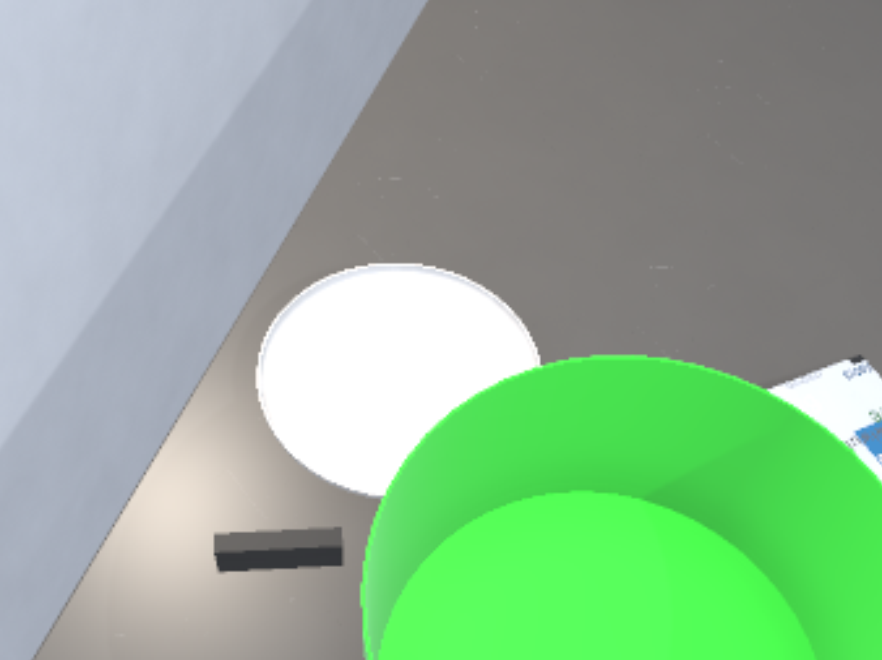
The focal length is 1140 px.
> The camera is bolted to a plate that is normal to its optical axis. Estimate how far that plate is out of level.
38 deg
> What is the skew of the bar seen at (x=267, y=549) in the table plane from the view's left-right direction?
5 deg
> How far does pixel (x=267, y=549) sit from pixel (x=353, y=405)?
11 centimeters
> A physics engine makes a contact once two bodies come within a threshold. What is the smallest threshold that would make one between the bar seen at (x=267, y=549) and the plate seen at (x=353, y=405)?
3 centimeters
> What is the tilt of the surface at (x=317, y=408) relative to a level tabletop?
0 deg
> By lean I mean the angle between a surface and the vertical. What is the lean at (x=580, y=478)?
5 deg
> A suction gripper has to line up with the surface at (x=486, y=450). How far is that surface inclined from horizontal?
87 deg
